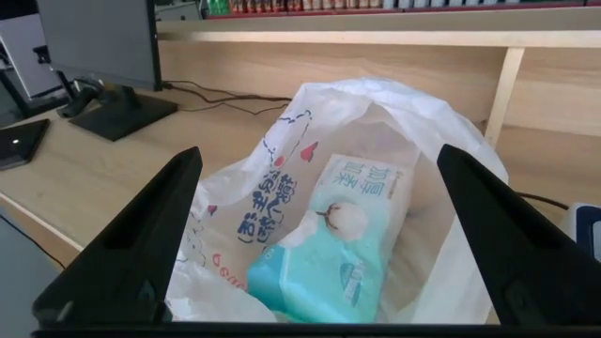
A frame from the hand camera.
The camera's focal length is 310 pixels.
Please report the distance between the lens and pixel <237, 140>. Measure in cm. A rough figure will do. 58cm.
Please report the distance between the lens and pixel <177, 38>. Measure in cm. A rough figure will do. 62cm.
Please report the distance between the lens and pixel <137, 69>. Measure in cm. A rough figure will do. 55cm.
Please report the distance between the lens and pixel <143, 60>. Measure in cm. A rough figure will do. 54cm.
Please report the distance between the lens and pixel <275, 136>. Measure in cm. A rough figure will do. 32cm.
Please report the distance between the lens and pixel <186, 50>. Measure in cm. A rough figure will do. 76cm.
